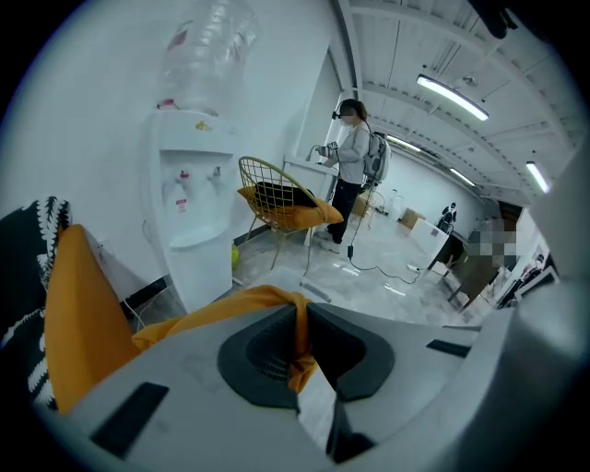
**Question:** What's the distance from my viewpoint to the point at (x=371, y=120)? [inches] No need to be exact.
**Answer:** It's roughly 128 in from the lens.

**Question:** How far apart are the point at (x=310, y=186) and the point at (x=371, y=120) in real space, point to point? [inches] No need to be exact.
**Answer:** Approximately 169 in.

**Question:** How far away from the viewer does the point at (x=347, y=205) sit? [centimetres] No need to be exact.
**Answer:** 126 cm, roughly.

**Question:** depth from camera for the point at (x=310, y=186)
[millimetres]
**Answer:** I'd say 1202 mm.

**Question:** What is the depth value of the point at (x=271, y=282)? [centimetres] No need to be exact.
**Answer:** I'd say 60 cm.

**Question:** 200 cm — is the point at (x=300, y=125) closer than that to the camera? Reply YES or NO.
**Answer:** YES

